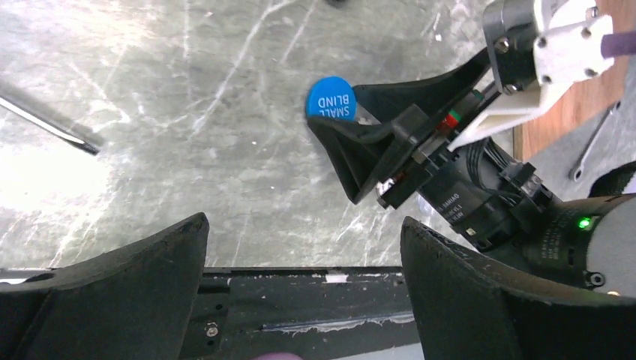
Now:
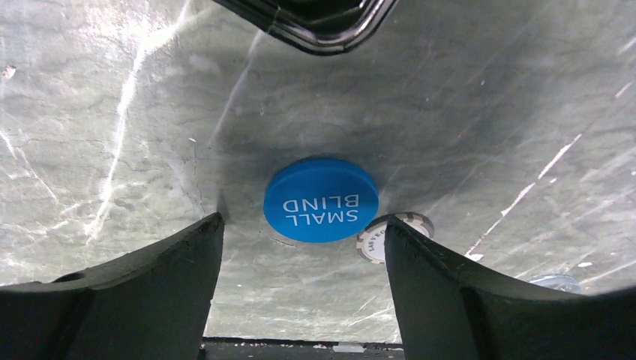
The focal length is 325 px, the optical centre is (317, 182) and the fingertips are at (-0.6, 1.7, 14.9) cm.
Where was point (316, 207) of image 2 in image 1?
[332, 104]
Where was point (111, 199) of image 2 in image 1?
[221, 97]
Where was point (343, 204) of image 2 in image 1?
[343, 101]
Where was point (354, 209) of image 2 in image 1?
[347, 106]
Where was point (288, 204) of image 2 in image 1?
[320, 101]
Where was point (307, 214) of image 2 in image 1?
[328, 110]
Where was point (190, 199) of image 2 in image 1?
[262, 100]
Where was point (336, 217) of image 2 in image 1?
[340, 112]
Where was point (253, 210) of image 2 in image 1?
[293, 111]
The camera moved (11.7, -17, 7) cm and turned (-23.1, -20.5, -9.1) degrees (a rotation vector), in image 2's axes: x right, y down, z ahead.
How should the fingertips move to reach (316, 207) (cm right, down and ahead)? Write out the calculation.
In image 1: (332, 104)
Lens distortion: small
Without the rotation = (332, 104) rotated by (23.1, 20.5, 9.1) degrees = (505, -63)
Disparity in y = -63 − 207 = -270 px
Pixels from centre = -63 − 182 = -245 px
Depth = (focal length × move down − pixels from centre × move ahead) / disparity = (325 × (-17) − (-245) × 7) / (-270) = (-5525 − (-1715)) / (-270) = -3810 / (-270) = 14.1 cm
Right of the camera = (x − centre x) × depth / focal length = (316 − 317) × 14.1 / 325 = 0.0 cm
Down from the camera = (y − centre y) × depth / focal length = (207 − 182) × 14.1 / 325 = 1.1 cm
From the fingertips = (right, down, depth) − fingertips = (0.0, 1.1, 14.1) − (-0.6, 1.7, 14.9) = (0.6, -0.6, -0.8) cm
Between the fingers? maybe
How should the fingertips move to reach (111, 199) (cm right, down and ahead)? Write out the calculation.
In image 1: (221, 97)
Lens distortion: small
Without the rotation = (221, 97) rotated by (23.1, 20.5, 9.1) degrees = (363, -72)
Disparity in y = -72 − 199 = -271 px
Pixels from centre = -72 − 182 = -254 px
Depth = (focal length × move down − pixels from centre × move ahead) / disparity = (325 × (-17) − (-254) × 7) / (-271) = (-5525 − (-1778)) / (-271) = -3747 / (-271) = 13.8 cm
Right of the camera = (x − centre x) × depth / focal length = (111 − 317) × 13.8 / 325 = -8.7 cm
Down from the camera = (y − centre y) × depth / focal length = (199 − 182) × 13.8 / 325 = 0.7 cm
From the fingertips = (right, down, depth) − fingertips = (-8.7, 0.7, 13.8) − (-0.6, 1.7, 14.9) = (-8.1, -1.0, -1.1) cm
Between the fingers? no
